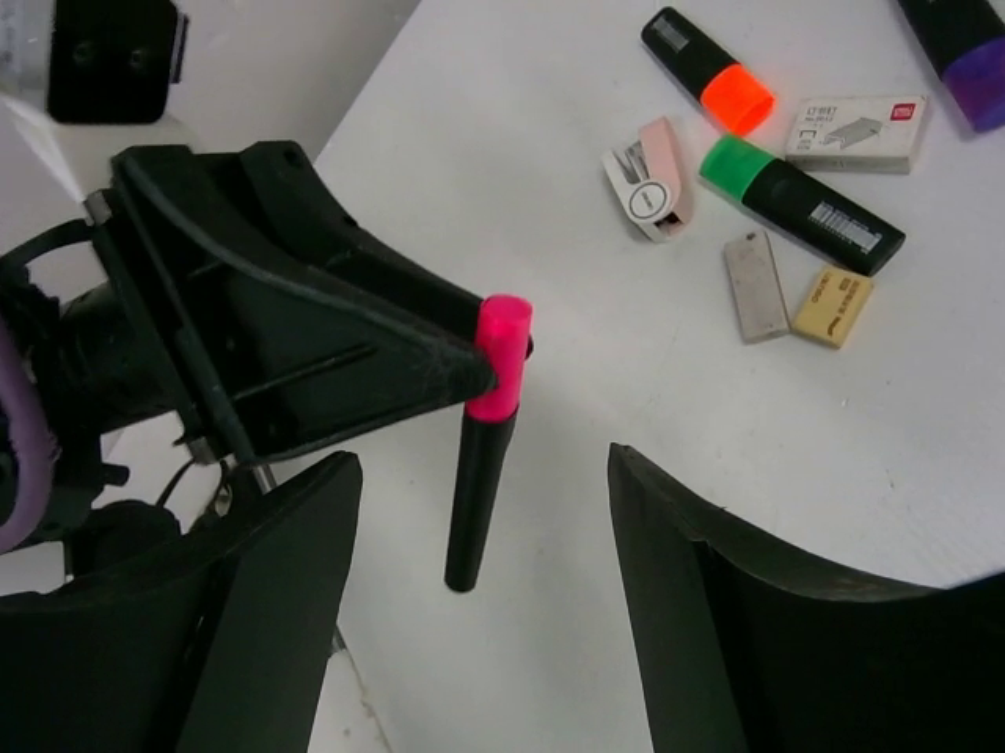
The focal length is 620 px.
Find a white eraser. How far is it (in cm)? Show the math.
Position in the image: (853, 134)
Endpoints: (855, 170), (857, 98)
Size in the image = √((857 − 855)² + (170 − 98)²) = 72 px
Physical size ≈ 3.3 cm
Depth = focal length × physical size ÷ size in the image = 620 × 3.3 ÷ 72 = 28.4 cm
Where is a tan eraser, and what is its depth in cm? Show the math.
Position in the image: (825, 320)
Endpoints: (815, 339), (850, 273)
Size in the image = √((850 − 815)² + (339 − 273)²) = 75 px
Physical size ≈ 3.3 cm
Depth = focal length × physical size ÷ size in the image = 620 × 3.3 ÷ 75 = 27.3 cm
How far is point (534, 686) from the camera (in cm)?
33.9
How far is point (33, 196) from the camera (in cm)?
51.6
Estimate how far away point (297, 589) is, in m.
0.104
